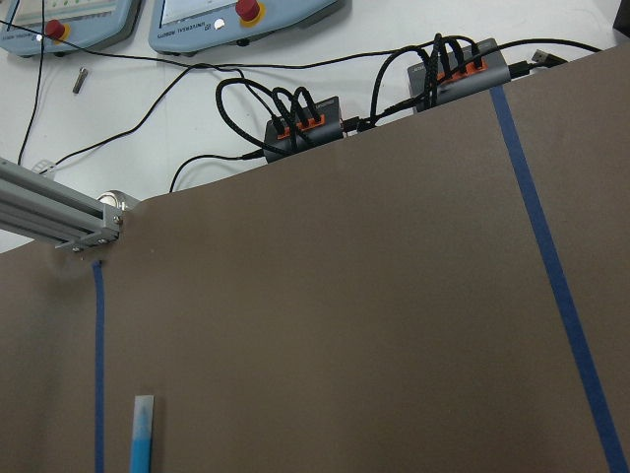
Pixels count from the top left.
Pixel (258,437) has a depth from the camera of fourteen inches.
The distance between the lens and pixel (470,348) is thirteen inches.
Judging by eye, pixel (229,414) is fifteen inches from the camera.
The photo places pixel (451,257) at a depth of fourteen inches.
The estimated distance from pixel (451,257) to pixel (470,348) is three inches.
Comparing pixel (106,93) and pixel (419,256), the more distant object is pixel (106,93).
